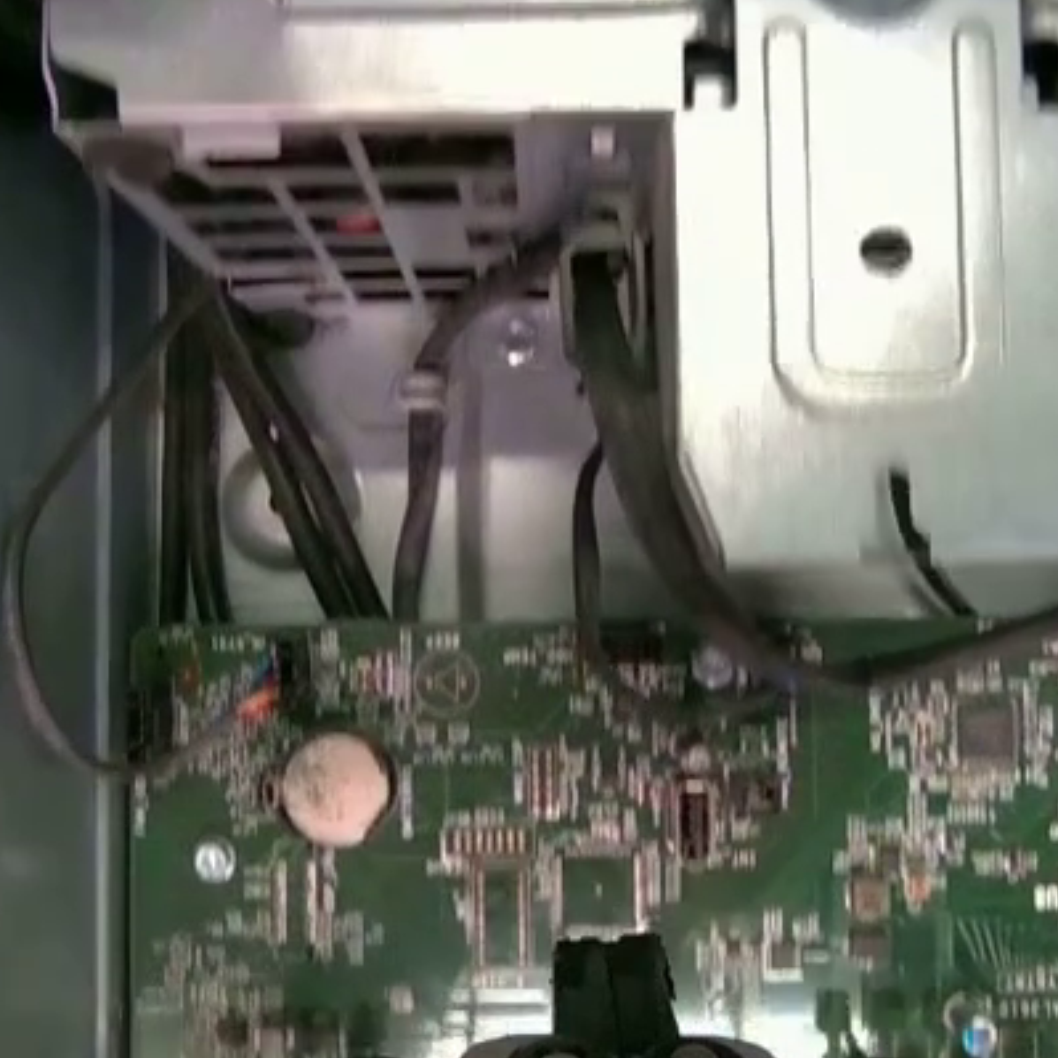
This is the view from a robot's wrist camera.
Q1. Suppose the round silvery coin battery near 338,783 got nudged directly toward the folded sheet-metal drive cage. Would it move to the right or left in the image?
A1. right

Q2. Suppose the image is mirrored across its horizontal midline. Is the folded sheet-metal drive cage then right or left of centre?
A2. right

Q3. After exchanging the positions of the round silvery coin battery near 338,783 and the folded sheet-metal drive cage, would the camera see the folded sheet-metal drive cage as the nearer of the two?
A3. no

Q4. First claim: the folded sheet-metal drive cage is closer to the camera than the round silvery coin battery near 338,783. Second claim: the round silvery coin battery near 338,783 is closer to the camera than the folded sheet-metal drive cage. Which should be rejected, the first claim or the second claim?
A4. the second claim

